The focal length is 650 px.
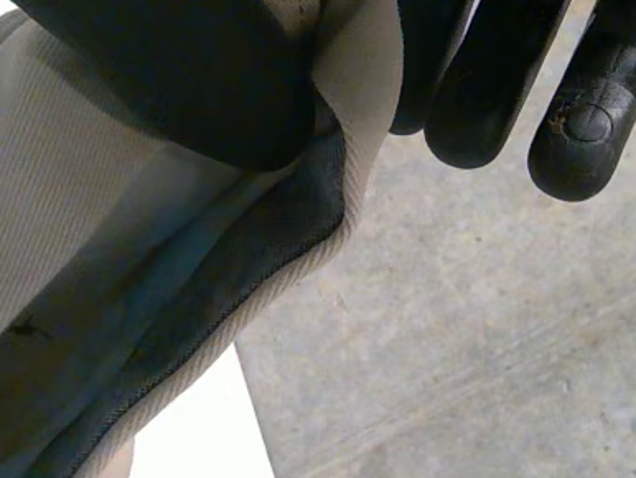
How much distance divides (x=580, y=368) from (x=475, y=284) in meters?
0.14

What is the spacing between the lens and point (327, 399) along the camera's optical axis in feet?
2.42

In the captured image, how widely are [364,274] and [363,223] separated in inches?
2.62

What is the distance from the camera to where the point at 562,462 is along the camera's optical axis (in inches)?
23.96

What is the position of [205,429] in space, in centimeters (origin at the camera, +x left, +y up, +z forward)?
(10.5, -17.9, 64.3)

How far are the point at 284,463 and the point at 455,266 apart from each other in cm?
28.5

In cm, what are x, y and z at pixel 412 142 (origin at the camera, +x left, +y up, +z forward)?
(-12.2, 12.4, 82.1)

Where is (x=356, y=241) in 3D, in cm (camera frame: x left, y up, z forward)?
(-4.8, -0.2, 79.8)

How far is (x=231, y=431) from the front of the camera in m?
0.69

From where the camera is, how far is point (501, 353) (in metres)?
0.67

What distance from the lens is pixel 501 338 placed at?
26.67 inches

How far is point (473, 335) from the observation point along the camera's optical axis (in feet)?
2.27

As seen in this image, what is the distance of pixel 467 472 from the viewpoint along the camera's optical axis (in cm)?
64.3

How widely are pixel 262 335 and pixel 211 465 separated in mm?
208

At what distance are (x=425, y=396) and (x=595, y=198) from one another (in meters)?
0.28

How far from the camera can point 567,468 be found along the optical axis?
0.60 meters

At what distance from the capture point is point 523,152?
29.45 inches

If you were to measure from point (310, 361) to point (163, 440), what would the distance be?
0.757 feet
